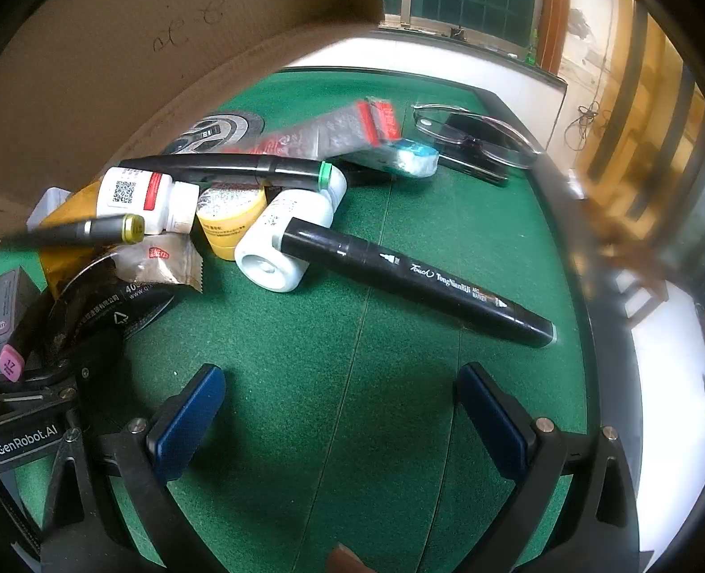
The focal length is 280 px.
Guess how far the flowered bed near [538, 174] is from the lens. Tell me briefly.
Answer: I don't see the flowered bed anywhere in the frame.
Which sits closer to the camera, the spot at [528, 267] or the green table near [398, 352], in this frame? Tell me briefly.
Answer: The green table near [398, 352].
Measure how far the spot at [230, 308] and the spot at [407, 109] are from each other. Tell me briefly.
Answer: Roughly 34.6 centimeters in a straight line.
